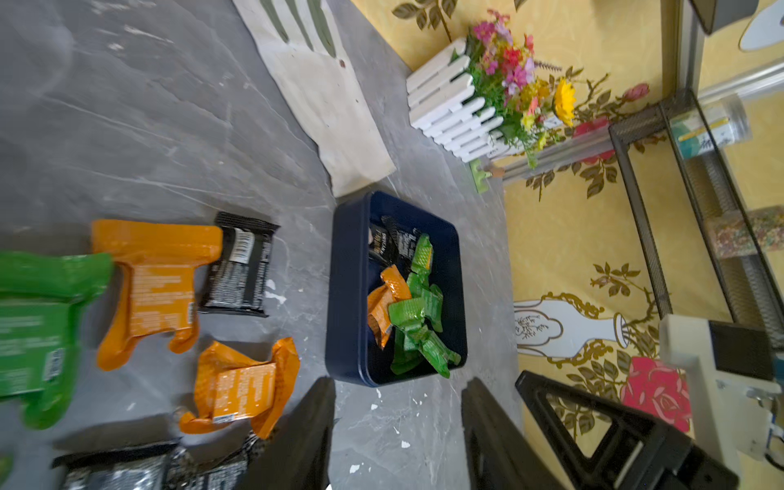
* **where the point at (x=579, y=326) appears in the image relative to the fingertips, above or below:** above
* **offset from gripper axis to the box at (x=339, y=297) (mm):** left: 54 and down: 86
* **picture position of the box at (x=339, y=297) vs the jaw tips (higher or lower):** higher
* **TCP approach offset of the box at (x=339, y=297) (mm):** 159
